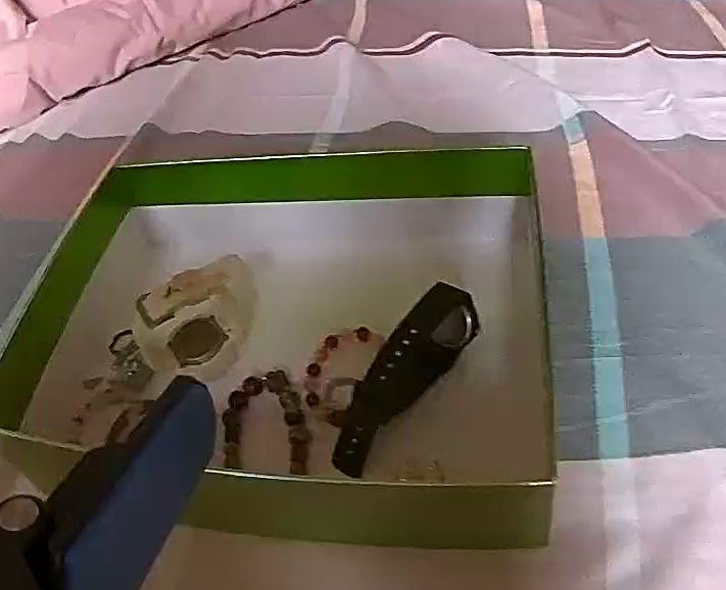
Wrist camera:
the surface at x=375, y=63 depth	579 mm
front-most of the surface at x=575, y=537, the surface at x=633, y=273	the surface at x=575, y=537
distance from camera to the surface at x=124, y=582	85 mm
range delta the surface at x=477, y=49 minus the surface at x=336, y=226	155 mm
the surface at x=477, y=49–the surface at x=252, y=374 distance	378 mm
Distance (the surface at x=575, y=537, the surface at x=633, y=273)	170 mm
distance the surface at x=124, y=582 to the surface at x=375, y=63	563 mm
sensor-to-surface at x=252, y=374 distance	354 mm
